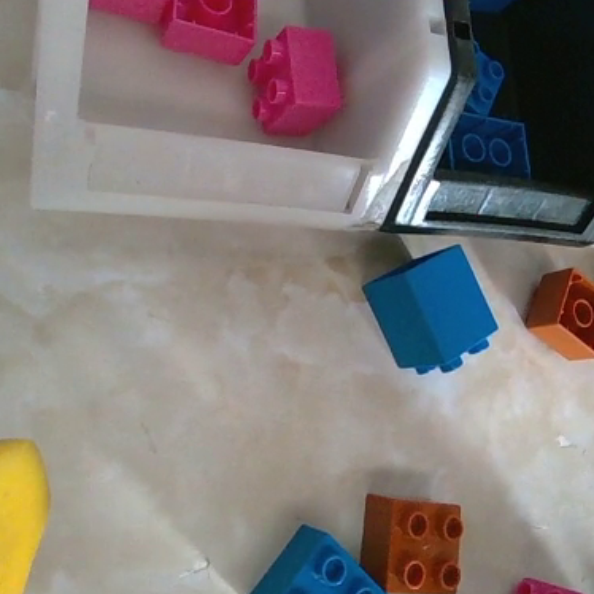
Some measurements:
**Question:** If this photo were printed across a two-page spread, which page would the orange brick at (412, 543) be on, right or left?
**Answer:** right

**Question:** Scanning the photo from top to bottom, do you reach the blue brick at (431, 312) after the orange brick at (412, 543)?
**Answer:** no

